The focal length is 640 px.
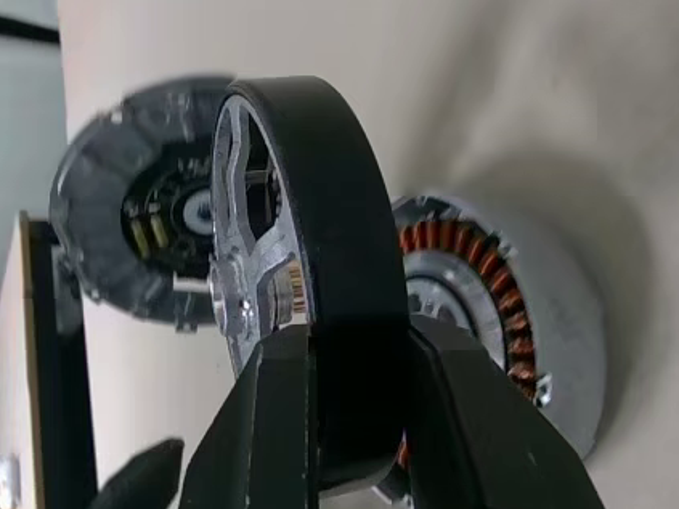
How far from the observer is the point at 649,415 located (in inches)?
6.09

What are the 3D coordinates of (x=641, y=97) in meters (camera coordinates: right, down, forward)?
(0.073, -0.038, 0.158)

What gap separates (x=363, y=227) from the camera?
0.297ft

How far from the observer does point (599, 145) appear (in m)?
0.166

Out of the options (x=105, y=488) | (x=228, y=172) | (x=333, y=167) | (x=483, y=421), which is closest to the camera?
(x=483, y=421)

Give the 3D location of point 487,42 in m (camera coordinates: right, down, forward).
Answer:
(0.045, -0.064, 0.196)

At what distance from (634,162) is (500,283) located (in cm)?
4.3

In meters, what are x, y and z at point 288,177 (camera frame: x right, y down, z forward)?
(-0.007, -0.011, 0.091)

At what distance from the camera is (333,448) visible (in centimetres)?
8.9

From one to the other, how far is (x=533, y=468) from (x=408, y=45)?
185mm

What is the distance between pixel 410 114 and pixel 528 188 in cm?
5.8

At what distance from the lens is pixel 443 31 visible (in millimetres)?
211

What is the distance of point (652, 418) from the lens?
15.4 centimetres

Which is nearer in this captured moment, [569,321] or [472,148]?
[569,321]

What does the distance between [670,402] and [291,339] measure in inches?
4.28

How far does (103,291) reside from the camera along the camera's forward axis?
0.623 ft

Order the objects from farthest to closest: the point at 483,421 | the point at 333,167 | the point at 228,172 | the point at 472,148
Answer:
the point at 472,148 → the point at 228,172 → the point at 333,167 → the point at 483,421

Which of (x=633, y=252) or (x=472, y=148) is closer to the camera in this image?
(x=633, y=252)

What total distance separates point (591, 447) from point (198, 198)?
126mm

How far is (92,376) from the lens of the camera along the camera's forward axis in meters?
0.650

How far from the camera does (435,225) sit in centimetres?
17.9

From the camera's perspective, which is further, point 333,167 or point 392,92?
point 392,92

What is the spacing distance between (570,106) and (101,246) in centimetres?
13.7
